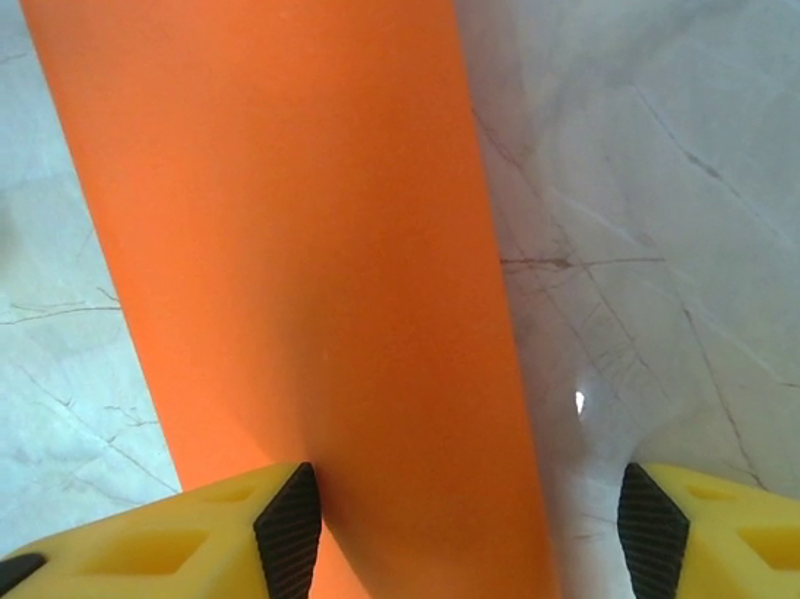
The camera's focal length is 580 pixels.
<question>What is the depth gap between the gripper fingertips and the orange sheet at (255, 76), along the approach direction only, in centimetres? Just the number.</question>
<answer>2.9</answer>
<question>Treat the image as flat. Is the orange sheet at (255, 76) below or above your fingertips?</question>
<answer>above</answer>
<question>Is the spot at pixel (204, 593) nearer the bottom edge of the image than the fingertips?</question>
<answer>yes</answer>
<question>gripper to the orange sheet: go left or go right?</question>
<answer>left</answer>
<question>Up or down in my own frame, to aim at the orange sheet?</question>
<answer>up</answer>
